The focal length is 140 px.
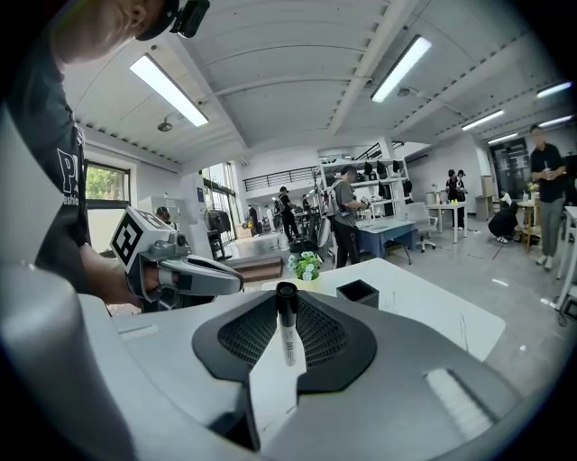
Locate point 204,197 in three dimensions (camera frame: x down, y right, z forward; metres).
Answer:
(-0.891, -2.723, 3.900)

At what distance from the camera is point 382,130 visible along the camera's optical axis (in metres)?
2.63

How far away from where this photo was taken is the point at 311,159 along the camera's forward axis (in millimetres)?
4534

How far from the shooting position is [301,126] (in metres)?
2.50

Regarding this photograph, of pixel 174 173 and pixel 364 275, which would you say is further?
pixel 174 173

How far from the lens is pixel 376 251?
165.9cm

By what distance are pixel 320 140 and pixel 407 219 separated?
8.225ft

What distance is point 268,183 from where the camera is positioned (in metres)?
4.59

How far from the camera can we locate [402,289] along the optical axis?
1.319ft

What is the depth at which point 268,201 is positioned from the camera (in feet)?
15.68

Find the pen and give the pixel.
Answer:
(288, 346)

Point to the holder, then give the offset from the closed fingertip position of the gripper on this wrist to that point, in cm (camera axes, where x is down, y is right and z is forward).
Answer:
(358, 291), offset (15.3, 22.3, 26.8)

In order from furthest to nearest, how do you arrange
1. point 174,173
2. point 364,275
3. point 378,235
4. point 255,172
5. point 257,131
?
point 255,172, point 174,173, point 257,131, point 378,235, point 364,275

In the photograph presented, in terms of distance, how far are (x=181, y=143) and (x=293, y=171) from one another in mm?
3393

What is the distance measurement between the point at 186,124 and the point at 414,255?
4437 mm

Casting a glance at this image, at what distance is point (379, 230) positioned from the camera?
1705mm

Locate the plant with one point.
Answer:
[305, 266]

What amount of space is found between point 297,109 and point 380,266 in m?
2.63

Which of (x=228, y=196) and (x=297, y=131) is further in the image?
(x=228, y=196)

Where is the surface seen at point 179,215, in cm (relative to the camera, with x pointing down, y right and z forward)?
(-19.6, -220.0, 230.2)
